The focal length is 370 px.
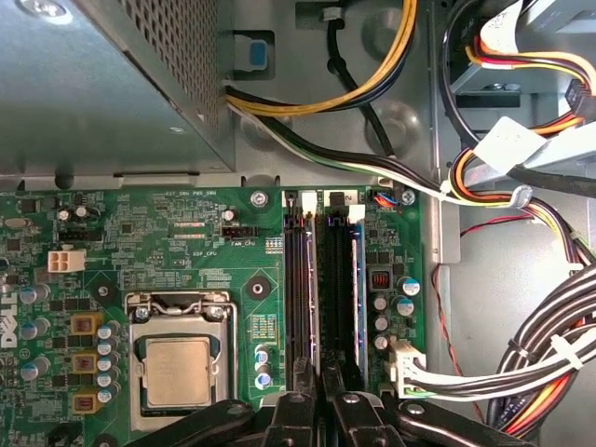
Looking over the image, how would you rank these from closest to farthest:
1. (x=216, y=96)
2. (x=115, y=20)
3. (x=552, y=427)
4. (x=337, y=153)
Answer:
(x=115, y=20) < (x=216, y=96) < (x=337, y=153) < (x=552, y=427)

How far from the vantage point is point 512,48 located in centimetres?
12.5

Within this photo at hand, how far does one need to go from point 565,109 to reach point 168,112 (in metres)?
0.198

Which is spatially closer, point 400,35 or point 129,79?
point 129,79

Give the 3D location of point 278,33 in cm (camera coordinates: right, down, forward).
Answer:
(-0.9, -10.3, 19.4)

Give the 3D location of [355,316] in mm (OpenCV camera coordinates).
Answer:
(25, 38, 159)

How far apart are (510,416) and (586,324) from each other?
4.2cm

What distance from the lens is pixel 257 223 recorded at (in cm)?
18.1

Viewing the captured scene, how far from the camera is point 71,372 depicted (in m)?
0.177

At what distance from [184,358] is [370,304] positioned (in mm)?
91

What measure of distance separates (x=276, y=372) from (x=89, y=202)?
12.4 centimetres

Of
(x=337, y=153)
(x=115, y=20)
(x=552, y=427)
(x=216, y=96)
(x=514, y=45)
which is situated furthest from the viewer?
(x=552, y=427)

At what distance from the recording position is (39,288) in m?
0.174

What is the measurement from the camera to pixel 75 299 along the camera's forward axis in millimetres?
178

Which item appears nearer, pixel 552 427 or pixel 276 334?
pixel 276 334

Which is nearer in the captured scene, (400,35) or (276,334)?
(400,35)

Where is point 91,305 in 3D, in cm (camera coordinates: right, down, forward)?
(-10.0, 3.8, 17.8)

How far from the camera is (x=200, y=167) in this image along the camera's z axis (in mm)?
175

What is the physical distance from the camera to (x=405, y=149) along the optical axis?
19.3 centimetres

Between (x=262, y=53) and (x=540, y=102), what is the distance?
14.7 cm

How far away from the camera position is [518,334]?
5.49 inches

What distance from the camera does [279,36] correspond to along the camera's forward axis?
0.194 metres

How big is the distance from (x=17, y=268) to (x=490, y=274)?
24.2 centimetres
